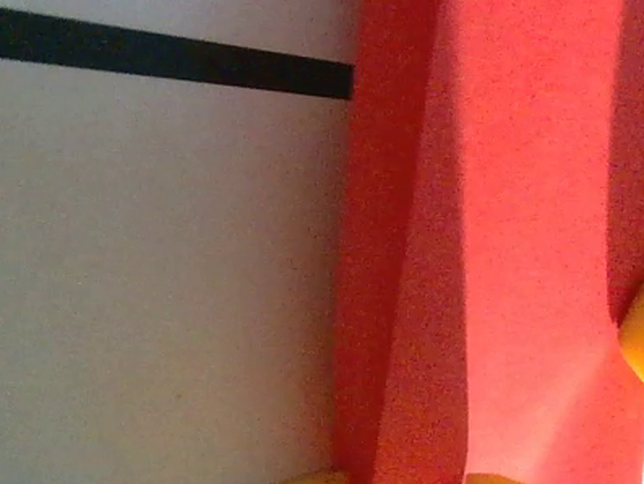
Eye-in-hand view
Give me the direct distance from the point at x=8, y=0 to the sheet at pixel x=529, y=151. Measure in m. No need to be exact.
0.07 m
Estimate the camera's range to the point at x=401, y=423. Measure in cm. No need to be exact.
9 cm
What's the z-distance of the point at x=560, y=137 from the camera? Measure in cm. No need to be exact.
10 cm
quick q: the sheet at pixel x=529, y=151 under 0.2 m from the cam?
yes
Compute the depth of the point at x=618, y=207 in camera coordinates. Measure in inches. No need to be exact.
4 in
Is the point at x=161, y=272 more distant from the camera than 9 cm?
no
